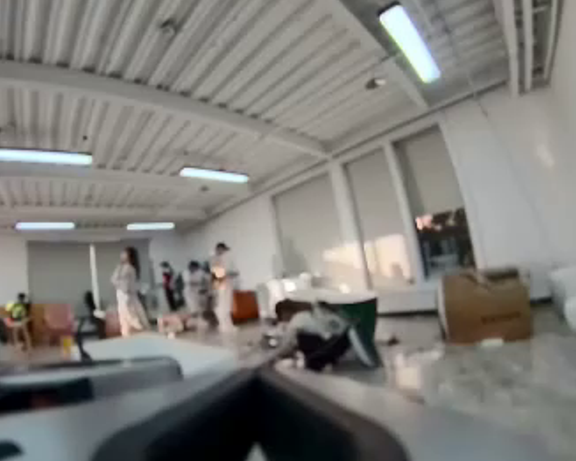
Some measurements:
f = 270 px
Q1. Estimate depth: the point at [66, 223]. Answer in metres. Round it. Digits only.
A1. 4.7

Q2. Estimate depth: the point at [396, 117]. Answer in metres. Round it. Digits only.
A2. 3.7

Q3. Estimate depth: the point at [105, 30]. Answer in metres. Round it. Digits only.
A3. 1.5

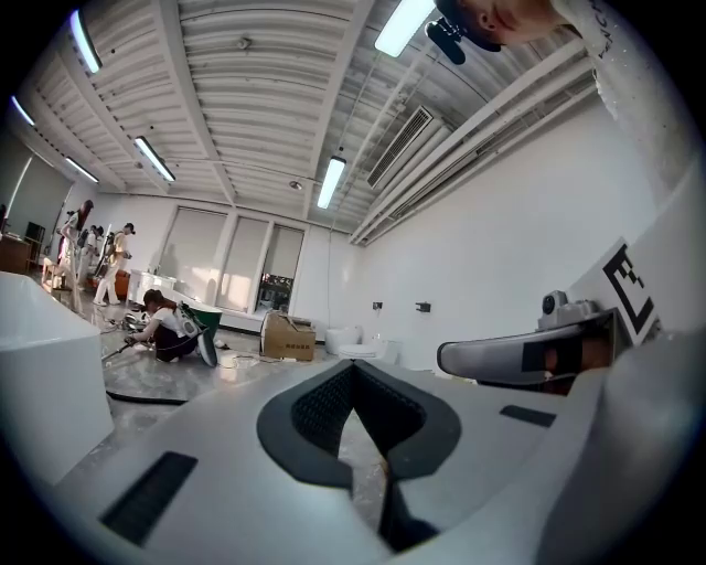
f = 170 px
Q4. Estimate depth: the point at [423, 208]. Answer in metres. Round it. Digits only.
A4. 2.3

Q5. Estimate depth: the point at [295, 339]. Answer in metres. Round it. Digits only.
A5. 2.4

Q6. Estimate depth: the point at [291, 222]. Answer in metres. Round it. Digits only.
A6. 3.8

